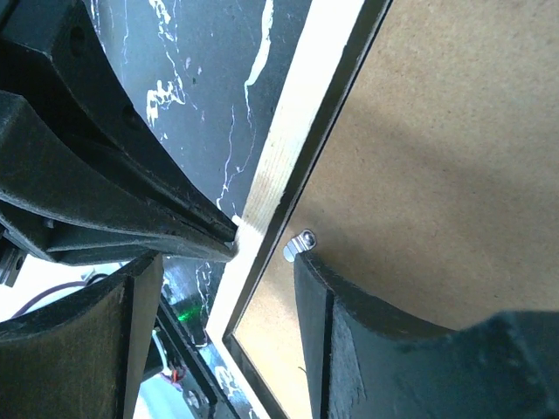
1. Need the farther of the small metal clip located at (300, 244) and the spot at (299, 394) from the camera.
The spot at (299, 394)
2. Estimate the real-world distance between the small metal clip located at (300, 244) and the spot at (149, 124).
16.5 centimetres
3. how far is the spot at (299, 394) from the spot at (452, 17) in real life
17.8 centimetres
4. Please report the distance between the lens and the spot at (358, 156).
11.6 centimetres
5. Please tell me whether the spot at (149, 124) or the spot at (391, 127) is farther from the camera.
The spot at (149, 124)
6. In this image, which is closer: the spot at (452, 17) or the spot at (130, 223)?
The spot at (452, 17)
